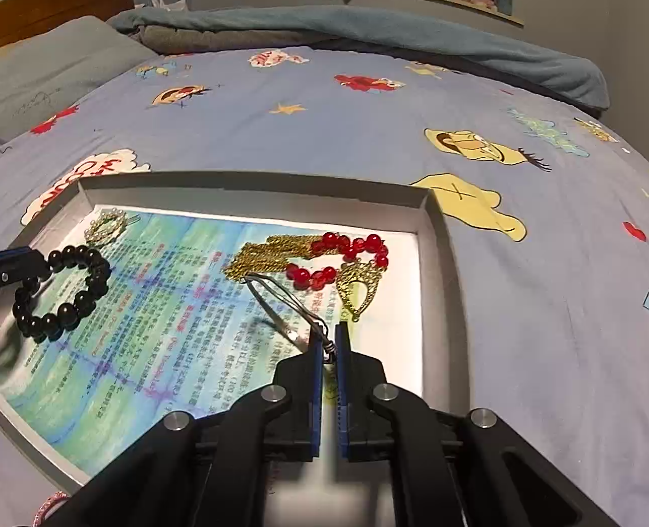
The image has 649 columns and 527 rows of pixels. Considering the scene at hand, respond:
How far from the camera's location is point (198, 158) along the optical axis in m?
0.277

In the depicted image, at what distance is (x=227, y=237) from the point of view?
0.634ft

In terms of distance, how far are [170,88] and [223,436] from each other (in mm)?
637

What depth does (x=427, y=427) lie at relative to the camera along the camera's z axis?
0.066m

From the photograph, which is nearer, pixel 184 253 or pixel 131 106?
pixel 184 253

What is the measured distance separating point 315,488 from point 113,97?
724 millimetres

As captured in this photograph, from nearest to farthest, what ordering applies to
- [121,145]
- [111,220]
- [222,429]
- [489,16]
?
[222,429], [111,220], [121,145], [489,16]

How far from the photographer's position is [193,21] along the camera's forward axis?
2.462 ft

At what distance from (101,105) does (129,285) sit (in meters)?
0.547

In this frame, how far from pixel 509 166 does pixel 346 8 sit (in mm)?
821

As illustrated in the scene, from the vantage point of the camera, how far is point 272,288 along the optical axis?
0.165 metres

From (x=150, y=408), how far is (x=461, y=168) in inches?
12.09

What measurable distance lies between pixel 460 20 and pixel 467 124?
1811mm

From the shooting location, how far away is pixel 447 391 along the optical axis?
104 millimetres

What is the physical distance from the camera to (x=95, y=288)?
0.155 metres

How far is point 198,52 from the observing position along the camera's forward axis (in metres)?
0.782

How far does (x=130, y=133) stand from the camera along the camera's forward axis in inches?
13.44

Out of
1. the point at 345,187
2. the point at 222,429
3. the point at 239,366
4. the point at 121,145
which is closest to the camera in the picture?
the point at 222,429

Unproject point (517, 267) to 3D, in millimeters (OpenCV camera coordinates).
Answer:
(127, 3, 177)

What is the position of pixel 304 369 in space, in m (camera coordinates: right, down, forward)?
(-0.006, 0.033, 0.092)

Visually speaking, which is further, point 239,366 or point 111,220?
point 111,220

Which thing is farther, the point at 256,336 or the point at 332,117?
the point at 332,117

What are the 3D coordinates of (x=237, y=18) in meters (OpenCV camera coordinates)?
(-0.283, -0.791, 0.745)
